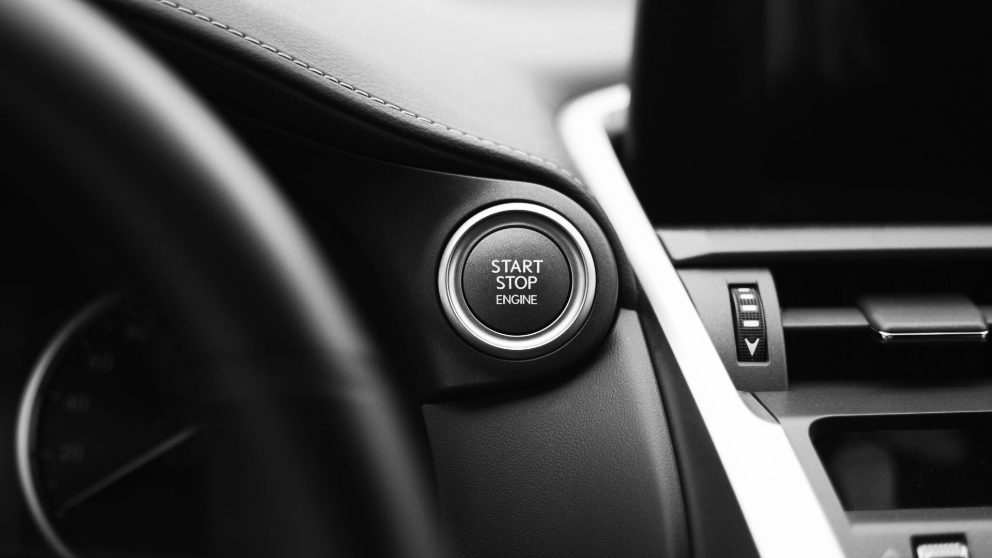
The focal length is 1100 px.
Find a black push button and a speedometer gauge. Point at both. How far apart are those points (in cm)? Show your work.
Black push button: pixel (516, 281), depth ~ 30.3 cm
Speedometer gauge: pixel (111, 439), depth ~ 32.4 cm
Difference in the image plane ~ 12.7 cm
Depth difference = 32.4 - 30.3 = 2.1 cm
Total distance = sqrt(difference in the image plane**2 + depth difference**2) = sqrt(12.7**2 + 2.1**2) = 12.9 cm
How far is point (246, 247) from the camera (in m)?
0.197
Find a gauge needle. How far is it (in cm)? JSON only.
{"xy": [130, 467], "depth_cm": 31.2}
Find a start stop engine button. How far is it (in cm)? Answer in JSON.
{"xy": [517, 281], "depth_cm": 30.3}
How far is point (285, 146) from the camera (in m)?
0.292
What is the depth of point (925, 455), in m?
0.299
